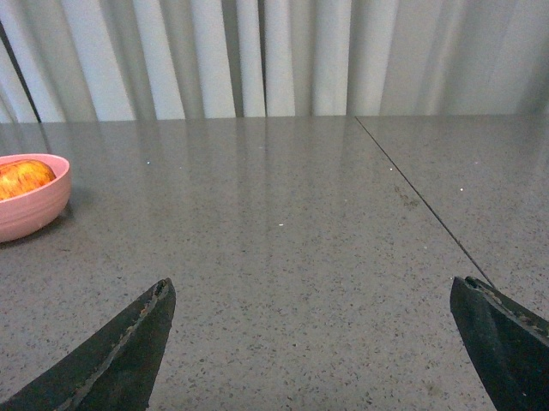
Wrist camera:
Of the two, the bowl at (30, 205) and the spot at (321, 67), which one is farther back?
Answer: The spot at (321, 67) sits farther back.
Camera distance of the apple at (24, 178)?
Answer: Somewhere near 34.4 centimeters.
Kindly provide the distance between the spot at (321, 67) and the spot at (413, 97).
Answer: Roughly 21.2 centimeters in a straight line.
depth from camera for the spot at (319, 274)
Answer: Somewhere near 29.1 centimeters.
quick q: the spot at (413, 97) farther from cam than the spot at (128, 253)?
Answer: Yep
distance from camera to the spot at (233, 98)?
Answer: Depth: 71.0 centimeters.
